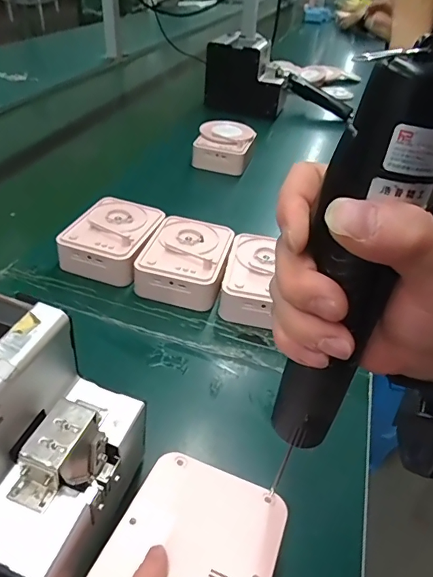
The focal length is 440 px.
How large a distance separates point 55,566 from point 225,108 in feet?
3.231

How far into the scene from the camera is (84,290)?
0.521m

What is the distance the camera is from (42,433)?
0.263 meters

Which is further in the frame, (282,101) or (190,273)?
(282,101)

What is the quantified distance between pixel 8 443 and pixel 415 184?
0.273 meters

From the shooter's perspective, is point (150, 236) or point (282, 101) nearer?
point (150, 236)

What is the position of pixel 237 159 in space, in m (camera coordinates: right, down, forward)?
(0.036, -0.229, 0.781)

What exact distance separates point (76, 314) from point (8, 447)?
224 millimetres

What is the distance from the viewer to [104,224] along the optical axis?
1.822 feet

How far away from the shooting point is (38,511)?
0.832 ft

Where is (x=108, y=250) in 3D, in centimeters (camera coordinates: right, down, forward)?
(-12.6, -4.5, 51.6)

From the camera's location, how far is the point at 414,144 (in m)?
0.154

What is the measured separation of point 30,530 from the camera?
0.246 meters

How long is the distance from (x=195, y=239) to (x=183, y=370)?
178mm

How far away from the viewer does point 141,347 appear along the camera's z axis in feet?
1.515

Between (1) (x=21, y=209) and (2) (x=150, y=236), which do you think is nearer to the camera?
(2) (x=150, y=236)

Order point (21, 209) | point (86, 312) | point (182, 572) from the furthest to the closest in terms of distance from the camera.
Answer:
point (21, 209)
point (86, 312)
point (182, 572)

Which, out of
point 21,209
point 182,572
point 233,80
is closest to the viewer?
point 182,572

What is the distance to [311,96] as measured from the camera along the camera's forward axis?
108.5cm

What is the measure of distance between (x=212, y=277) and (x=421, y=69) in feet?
1.192

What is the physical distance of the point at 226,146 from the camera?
78.5 centimetres

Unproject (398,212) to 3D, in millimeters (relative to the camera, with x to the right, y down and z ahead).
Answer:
(65, -27, 156)

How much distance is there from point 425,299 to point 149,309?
36.9 cm
